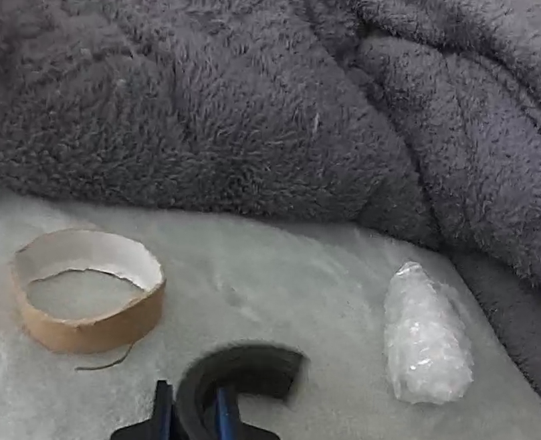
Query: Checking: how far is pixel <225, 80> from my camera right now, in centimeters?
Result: 17.7 cm
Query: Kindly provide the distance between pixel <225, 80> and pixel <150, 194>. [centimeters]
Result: 6.1 cm
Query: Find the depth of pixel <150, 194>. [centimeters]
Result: 17.8 cm
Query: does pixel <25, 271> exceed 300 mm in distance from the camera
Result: no
